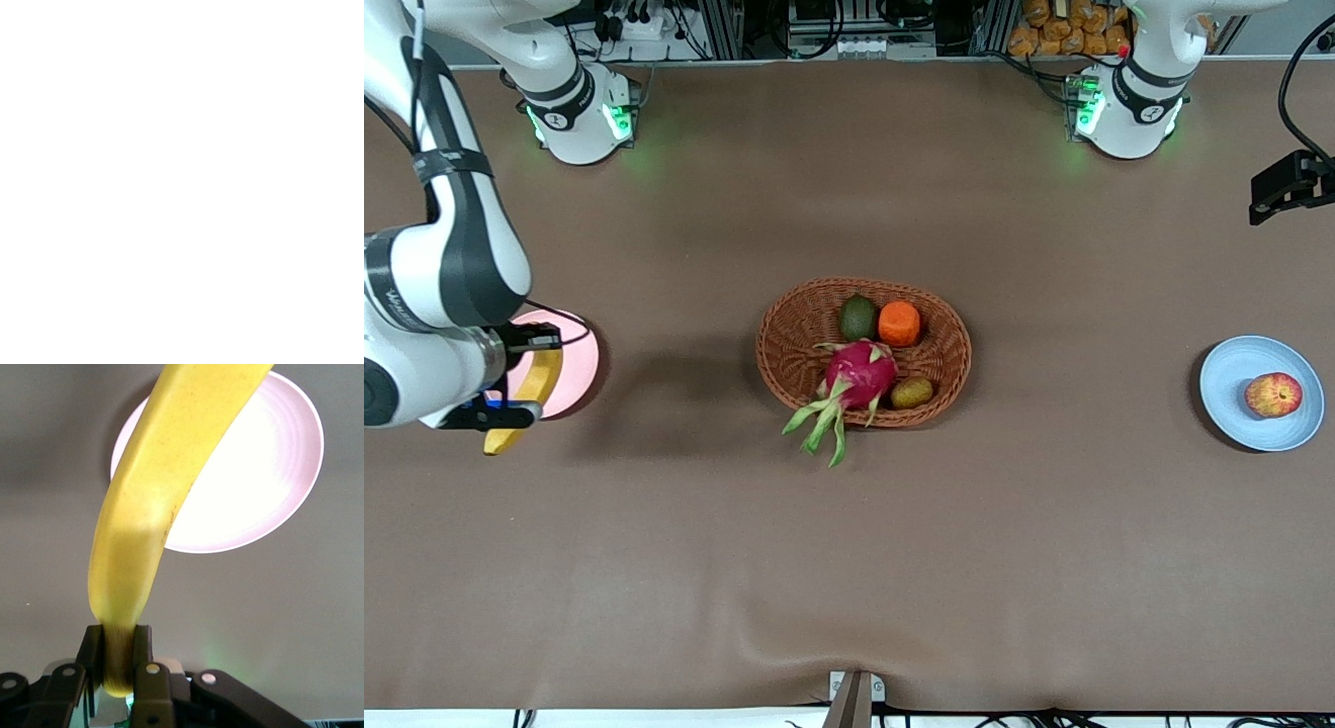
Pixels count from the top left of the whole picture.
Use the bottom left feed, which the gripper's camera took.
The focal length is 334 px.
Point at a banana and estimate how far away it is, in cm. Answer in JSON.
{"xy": [182, 479], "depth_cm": 12.1}
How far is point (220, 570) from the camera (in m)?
0.43
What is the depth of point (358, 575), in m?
0.44
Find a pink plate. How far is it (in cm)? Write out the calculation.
Position in the image: (250, 487)
Opposite edges: (210, 552), (308, 398)
Size in pixels = √((308 - 210)² + (552 - 398)²) = 183 px
Actual size ≈ 17.8 cm
Depth = focal length · actual size / size in pixels = 334 · 17.8 / 183 = 32.5 cm
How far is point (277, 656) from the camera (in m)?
0.57
